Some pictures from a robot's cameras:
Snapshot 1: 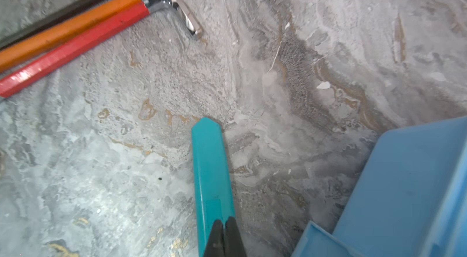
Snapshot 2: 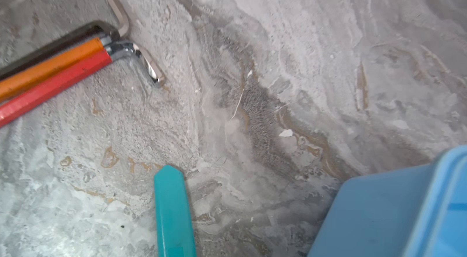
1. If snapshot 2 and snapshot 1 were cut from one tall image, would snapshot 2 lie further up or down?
Up
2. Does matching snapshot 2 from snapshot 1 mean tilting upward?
Yes
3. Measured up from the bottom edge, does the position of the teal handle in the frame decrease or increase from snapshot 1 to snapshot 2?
Decrease
